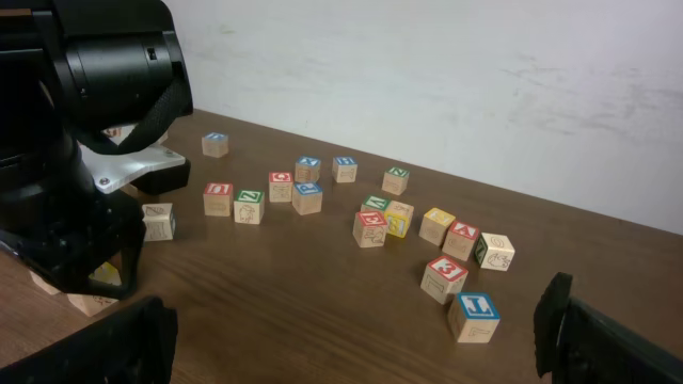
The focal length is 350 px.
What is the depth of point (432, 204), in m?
0.512
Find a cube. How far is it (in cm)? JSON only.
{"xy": [473, 314], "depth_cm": 29.0}
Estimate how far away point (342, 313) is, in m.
0.316
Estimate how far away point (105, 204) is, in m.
0.232
